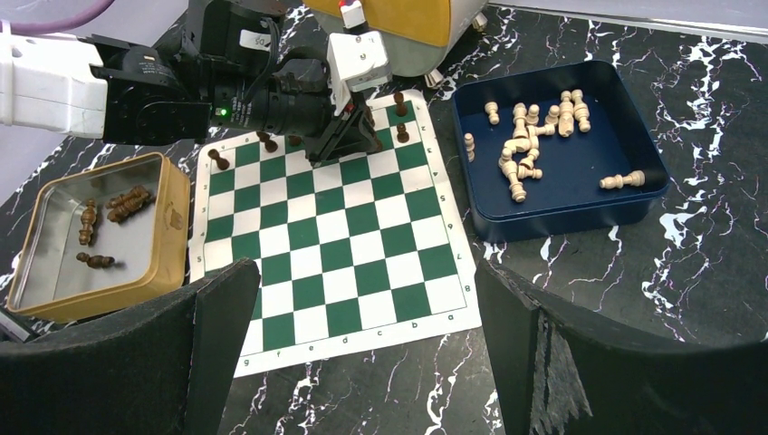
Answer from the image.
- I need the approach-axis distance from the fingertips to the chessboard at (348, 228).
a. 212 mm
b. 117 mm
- a
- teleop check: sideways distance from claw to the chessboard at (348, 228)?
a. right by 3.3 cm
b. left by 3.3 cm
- b
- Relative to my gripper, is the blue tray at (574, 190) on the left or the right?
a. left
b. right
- b
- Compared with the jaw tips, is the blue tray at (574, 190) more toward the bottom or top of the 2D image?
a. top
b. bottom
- a
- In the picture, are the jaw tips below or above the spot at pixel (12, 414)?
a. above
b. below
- a
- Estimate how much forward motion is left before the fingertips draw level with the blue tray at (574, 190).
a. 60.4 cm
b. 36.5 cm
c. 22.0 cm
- c
